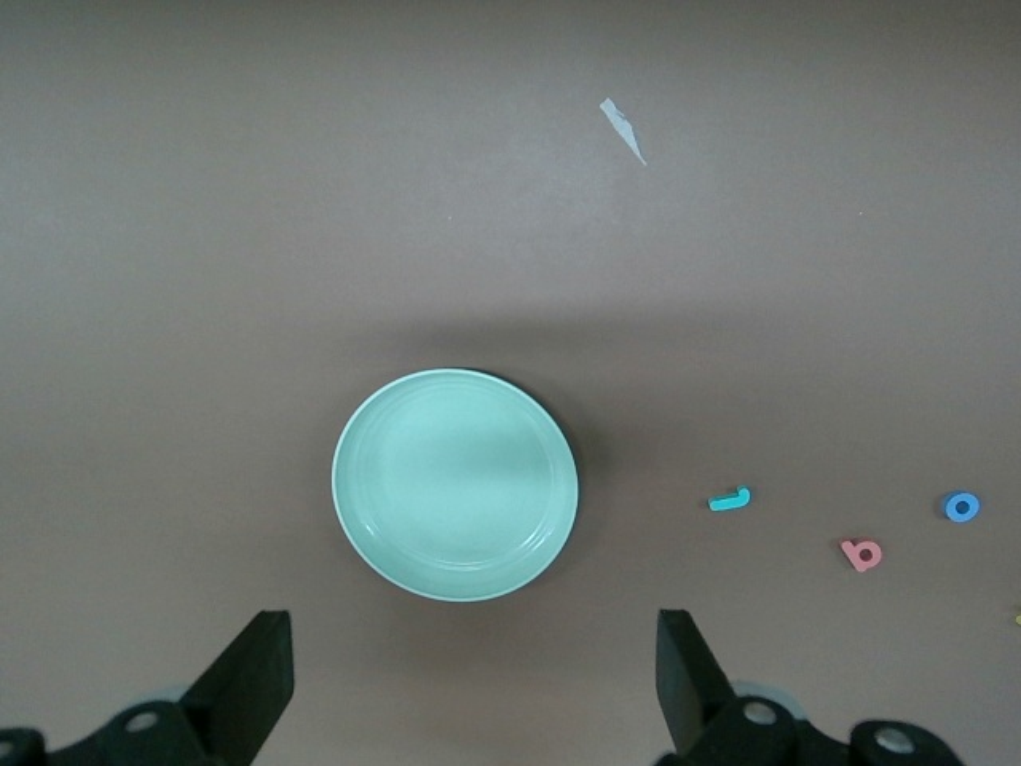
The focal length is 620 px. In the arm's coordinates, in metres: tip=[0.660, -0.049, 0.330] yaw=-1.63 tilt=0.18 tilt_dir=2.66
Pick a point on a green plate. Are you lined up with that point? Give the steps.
Green plate: pixel (455, 484)
Spot straight below the gripper: (534, 358)
Gap right in the picture ≈ -0.066 m
Gap up in the picture ≈ -0.104 m
Picture right, in the arm's axes = (cos(yaw), sin(yaw)) = (cos(-1.63), sin(-1.63)) = (-0.059, -0.998)
Picture up, in the arm's axes = (-sin(yaw), cos(yaw)) = (0.998, -0.059)
Move = gap right * picture right + gap up * picture up = -0.066 * (-0.059, -0.998) + (-0.104) * (0.998, -0.059) = (-0.100, 0.072) m
Goal = tip + move = (0.660, -0.049) + (-0.100, 0.072) = (0.560, 0.023) m
Length of the move = sqrt((-0.100)^2 + 0.072^2) = 0.123 m
Lined up (within 0.02 m)? 0.123 >= 0.02, so no
